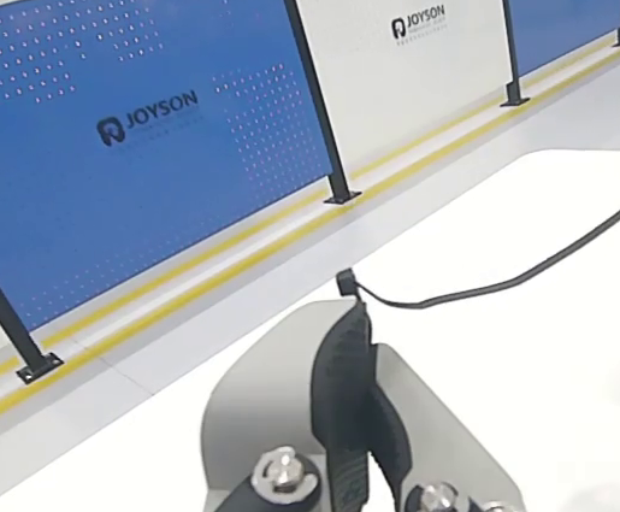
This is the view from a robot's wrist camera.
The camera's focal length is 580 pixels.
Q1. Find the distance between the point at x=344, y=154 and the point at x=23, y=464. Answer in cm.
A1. Estimated: 187.6 cm.

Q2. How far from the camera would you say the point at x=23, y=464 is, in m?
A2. It's 1.529 m away.

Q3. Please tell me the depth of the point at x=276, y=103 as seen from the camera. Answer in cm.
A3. The depth is 248.1 cm.

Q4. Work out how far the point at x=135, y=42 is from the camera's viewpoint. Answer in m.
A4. The camera is 2.130 m from the point at x=135, y=42.

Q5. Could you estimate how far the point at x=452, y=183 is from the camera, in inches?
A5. Roughly 101.8 in.

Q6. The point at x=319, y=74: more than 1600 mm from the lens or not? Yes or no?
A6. Yes

